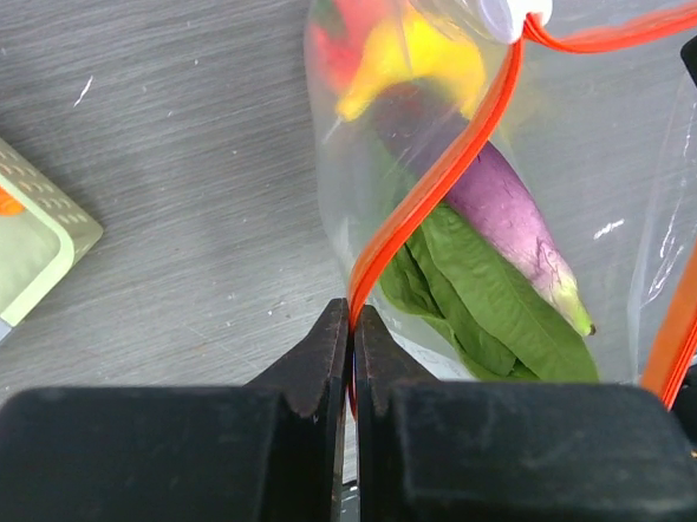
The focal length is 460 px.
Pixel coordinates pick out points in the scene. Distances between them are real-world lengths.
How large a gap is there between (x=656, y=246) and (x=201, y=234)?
16.41 inches

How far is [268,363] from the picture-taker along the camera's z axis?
1.277ft

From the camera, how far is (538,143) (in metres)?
0.395

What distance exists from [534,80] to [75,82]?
36.0cm

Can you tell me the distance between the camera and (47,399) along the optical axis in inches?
1.33

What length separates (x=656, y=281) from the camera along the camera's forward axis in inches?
17.31

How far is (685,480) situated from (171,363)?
39.0cm

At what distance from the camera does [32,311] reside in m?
0.355

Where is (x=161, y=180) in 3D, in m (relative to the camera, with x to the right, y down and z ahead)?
(-0.143, -0.062, 0.353)

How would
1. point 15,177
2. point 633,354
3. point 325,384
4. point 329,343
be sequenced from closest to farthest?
point 325,384, point 329,343, point 15,177, point 633,354

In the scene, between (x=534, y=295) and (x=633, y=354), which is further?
(x=633, y=354)

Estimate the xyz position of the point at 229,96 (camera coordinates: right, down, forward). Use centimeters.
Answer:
(-9.0, -12.5, 35.1)

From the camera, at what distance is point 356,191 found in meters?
0.354

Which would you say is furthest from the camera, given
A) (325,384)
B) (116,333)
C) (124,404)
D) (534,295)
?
(116,333)

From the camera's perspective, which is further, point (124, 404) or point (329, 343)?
point (329, 343)

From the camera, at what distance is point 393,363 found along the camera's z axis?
0.092 metres

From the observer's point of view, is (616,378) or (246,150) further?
(616,378)

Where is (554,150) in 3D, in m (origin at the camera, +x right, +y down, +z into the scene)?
(0.180, -0.096, 0.398)

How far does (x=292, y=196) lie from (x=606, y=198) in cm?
28.4

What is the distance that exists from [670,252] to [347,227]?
322mm

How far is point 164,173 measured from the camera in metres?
0.353

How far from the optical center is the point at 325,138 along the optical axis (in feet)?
1.177

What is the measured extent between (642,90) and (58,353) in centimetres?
54.1
